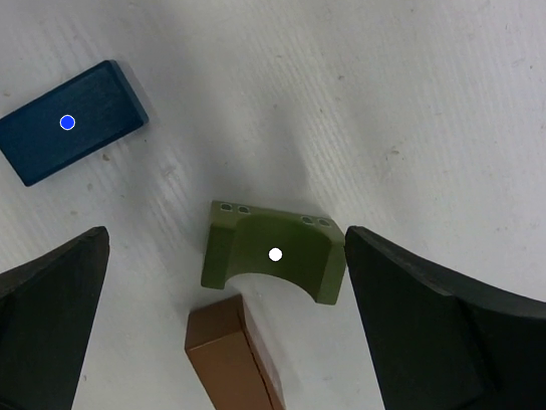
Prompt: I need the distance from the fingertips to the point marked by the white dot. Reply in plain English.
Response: The gap from the gripper tips to the point marked by the white dot is around 1.6 inches.

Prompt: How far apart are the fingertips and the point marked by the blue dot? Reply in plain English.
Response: Distance from the claw tips to the point marked by the blue dot is estimated at 3.1 inches.

